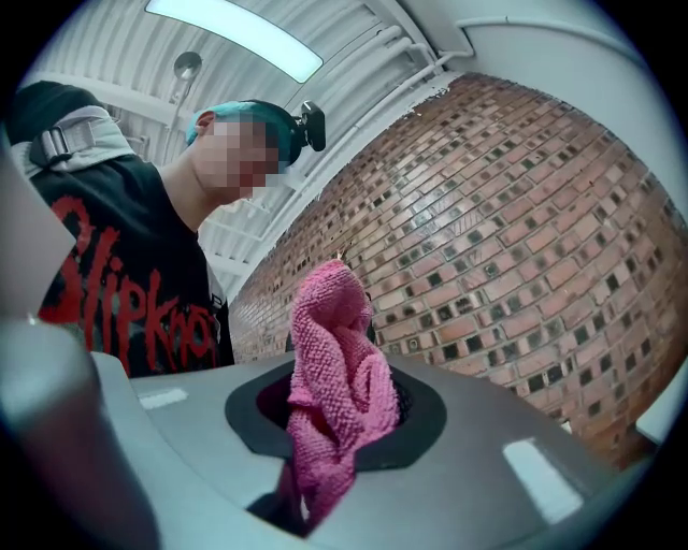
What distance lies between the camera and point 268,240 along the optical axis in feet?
5.652

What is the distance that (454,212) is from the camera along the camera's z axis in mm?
522

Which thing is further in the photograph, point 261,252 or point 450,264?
point 261,252

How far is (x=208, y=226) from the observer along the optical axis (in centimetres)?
176.0

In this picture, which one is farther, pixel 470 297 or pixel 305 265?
pixel 305 265

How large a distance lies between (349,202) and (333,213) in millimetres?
143

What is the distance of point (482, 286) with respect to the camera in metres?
0.410

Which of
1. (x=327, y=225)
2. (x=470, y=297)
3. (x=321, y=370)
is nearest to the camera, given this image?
(x=321, y=370)

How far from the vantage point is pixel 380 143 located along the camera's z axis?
3.028 ft

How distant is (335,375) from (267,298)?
1.605m

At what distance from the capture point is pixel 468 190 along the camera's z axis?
49.4 cm

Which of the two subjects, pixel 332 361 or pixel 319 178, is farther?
pixel 319 178

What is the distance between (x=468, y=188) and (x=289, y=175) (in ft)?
4.818

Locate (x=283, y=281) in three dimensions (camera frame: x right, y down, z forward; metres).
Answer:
(-0.499, 0.109, 1.309)

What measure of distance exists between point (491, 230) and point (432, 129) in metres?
0.680

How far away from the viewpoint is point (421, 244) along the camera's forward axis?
589mm

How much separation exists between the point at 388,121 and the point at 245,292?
2516mm

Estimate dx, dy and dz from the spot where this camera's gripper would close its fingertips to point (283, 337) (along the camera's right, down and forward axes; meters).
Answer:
(-0.430, 0.453, 0.993)

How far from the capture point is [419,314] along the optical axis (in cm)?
52.9

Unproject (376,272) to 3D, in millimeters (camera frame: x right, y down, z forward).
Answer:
(150, 15, 706)

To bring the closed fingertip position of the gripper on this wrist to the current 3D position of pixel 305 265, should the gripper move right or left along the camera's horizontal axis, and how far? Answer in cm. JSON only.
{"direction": "left", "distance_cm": 25.3}

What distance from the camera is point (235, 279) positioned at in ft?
8.422

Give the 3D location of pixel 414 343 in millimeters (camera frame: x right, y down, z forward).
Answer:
(251, 261, 513)

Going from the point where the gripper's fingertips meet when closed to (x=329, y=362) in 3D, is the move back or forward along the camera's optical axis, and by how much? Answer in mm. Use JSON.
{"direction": "back", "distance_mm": 39}

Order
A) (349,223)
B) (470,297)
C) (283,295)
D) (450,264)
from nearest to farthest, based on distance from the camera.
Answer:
(470,297) < (450,264) < (349,223) < (283,295)

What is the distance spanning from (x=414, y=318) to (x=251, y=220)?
6.927 feet

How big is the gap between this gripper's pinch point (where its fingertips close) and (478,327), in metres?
0.516
